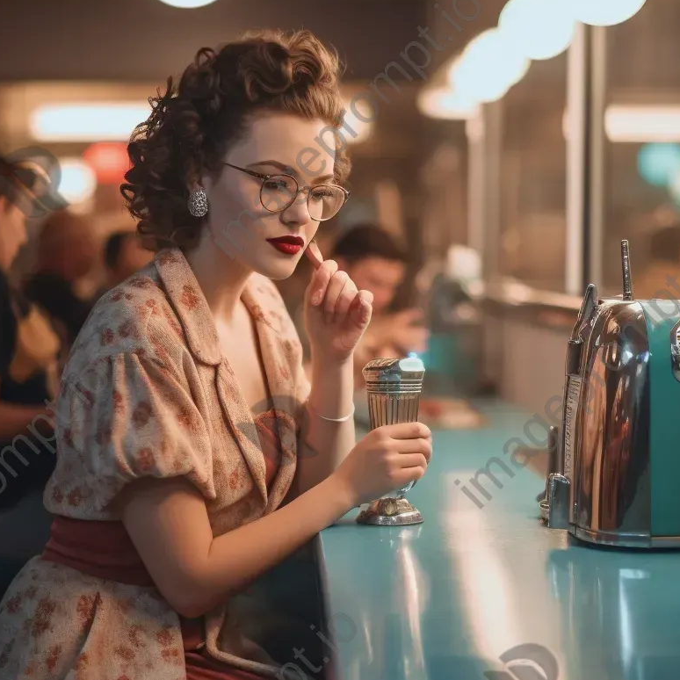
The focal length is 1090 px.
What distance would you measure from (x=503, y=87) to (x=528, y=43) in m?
0.79

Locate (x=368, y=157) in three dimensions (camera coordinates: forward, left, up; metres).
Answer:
(6.79, -0.18, 1.13)

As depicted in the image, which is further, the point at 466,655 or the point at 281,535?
the point at 281,535

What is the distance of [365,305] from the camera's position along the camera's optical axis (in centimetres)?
139

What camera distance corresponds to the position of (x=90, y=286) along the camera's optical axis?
23.6 feet

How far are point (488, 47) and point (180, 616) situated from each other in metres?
2.79

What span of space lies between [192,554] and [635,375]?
519 millimetres

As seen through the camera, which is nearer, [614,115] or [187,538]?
[187,538]

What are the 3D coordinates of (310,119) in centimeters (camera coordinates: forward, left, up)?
(134, 4, 27)

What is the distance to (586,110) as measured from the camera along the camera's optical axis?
9.16 feet

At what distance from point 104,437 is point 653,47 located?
2019 mm

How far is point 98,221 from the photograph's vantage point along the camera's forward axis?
7046mm

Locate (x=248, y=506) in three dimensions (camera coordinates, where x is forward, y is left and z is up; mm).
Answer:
(1309, 111, -201)

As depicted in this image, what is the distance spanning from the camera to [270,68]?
1.32m

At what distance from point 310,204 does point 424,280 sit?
4718 millimetres

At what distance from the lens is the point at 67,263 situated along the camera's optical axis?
358cm

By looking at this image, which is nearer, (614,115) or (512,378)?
(614,115)

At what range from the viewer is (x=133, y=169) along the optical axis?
57.3 inches

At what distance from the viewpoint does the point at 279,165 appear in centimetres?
131

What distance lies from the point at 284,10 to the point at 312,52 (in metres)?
5.80

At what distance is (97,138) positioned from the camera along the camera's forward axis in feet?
23.1

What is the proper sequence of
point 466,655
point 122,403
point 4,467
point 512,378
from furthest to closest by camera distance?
1. point 512,378
2. point 4,467
3. point 122,403
4. point 466,655

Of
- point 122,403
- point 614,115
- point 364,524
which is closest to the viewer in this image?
point 122,403
